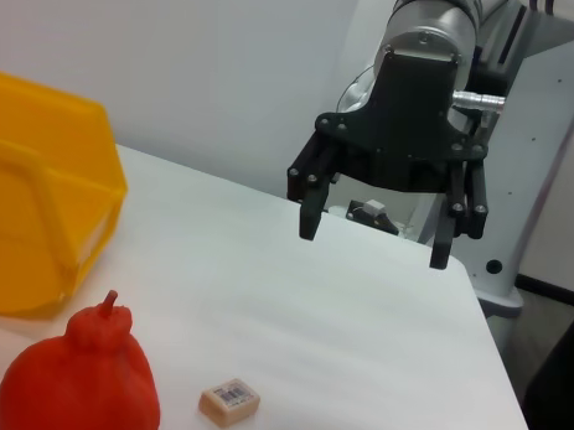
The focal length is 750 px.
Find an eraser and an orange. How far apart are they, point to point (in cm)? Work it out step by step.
Eraser: pixel (231, 400), depth ~ 45.0 cm
Orange: pixel (82, 394), depth ~ 35.7 cm
Difference in the image plane ~ 7.6 cm
Depth difference = 45.0 - 35.7 = 9.3 cm
Distance = sqrt(difference in the image plane**2 + depth difference**2) = sqrt(7.6**2 + 9.3**2) = 12.0 cm
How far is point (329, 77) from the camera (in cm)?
86.8
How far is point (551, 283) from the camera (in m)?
2.946
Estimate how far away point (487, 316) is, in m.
2.133
